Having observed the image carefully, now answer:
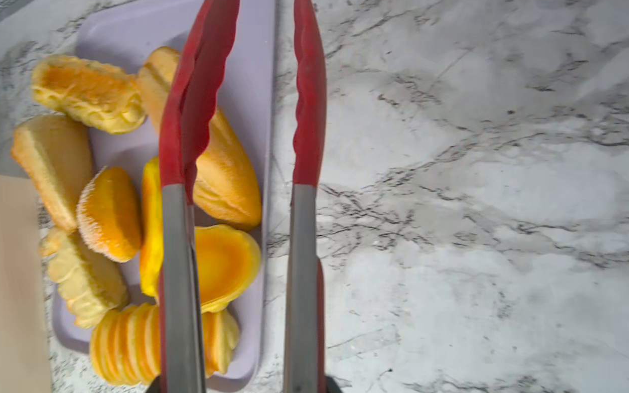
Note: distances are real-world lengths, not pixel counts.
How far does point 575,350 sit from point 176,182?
285mm

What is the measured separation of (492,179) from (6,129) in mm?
593

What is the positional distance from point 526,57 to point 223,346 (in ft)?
1.028

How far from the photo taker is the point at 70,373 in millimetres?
348

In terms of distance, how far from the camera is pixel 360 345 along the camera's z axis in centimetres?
28.7

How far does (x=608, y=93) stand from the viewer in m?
0.274

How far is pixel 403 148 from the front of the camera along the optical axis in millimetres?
297

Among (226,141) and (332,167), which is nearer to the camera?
(226,141)

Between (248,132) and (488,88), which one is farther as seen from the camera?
(248,132)

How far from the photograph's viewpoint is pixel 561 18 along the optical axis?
28.4 centimetres

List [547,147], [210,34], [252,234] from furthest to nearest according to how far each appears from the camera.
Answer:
[252,234]
[547,147]
[210,34]

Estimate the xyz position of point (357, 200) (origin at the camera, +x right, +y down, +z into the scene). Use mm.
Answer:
(33, 4, 300)

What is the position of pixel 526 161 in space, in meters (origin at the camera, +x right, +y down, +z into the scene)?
(0.146, -0.023, 0.279)

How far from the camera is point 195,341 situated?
0.250ft

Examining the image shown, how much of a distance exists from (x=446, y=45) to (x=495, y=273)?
168 millimetres

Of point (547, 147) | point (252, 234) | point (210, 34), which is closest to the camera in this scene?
point (210, 34)

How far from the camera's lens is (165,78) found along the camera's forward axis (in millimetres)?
304

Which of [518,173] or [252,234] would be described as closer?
[518,173]

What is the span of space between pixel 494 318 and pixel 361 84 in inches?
7.74

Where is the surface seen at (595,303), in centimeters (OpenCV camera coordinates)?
(17.7, 6.6, 26.2)

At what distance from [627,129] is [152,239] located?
35.5 centimetres

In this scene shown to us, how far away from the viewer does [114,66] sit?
0.338m

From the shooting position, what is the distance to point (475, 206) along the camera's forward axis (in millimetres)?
282
